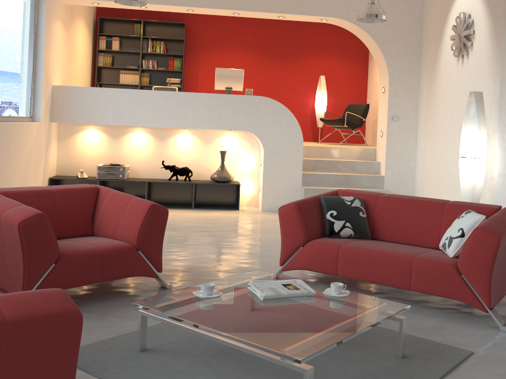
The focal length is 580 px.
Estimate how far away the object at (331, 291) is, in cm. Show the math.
Endpoints: (322, 293), (349, 293)
Actual size ≈ 16.5 cm
Apparent size = 349 - 322 = 27 px
Distance from the camera = focal length · actual size / apparent size = 580 · 16.5 / 27 = 354.4 cm
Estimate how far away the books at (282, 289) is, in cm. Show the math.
Endpoints: (249, 290), (312, 288)
Actual size ≈ 38.1 cm
Apparent size = √((312 - 249)² + (290 - 288)²) = 63 px
Distance from the camera = focal length · actual size / apparent size = 580 · 38.1 / 63 = 350.8 cm
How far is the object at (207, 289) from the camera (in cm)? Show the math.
Endpoints: (195, 296), (222, 293)
Actual size ≈ 15.4 cm
Apparent size = √((222 - 195)² + (296 - 293)²) = 27 px
Distance from the camera = focal length · actual size / apparent size = 580 · 15.4 / 27 = 330.8 cm
